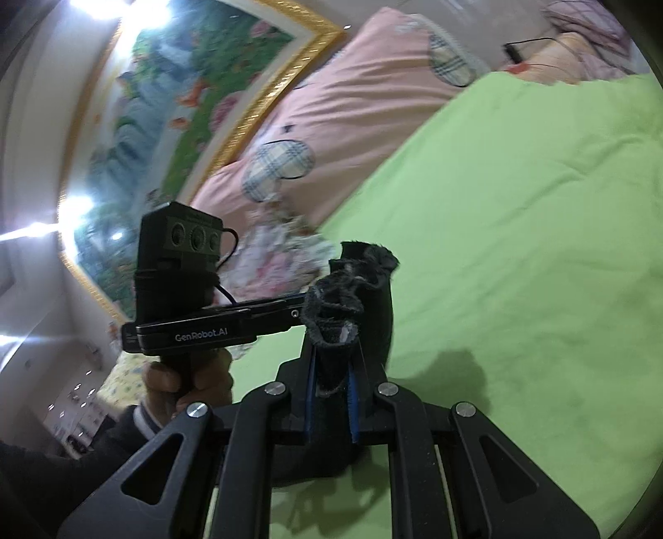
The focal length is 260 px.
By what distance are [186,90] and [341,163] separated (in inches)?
28.00

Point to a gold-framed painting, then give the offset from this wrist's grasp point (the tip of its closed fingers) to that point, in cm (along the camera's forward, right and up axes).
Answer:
[174, 125], offset (61.7, -61.0, 62.2)

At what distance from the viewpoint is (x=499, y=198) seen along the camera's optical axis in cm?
23.5

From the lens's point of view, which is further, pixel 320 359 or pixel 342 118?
pixel 342 118

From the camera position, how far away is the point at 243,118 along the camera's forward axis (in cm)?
72.9

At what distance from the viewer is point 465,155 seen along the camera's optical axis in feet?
1.16

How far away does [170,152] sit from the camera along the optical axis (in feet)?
2.65

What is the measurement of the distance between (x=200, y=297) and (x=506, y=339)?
0.743 ft

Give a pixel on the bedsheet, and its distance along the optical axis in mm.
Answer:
(518, 249), 178 mm

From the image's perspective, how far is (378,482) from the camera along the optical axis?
14.1cm

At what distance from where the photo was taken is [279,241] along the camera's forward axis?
2.080ft

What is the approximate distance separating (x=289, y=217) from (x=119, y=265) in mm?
1220

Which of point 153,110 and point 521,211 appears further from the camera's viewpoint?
point 153,110

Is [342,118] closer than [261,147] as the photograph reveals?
Yes

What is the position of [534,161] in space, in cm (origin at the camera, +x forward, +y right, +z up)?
(20.5, 24.3, 13.2)

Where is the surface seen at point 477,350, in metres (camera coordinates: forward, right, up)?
(0.162, 0.112, -0.058)

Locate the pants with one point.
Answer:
[365,299]

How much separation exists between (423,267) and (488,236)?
0.298ft

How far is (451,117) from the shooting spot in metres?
0.46

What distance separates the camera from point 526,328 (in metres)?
0.13
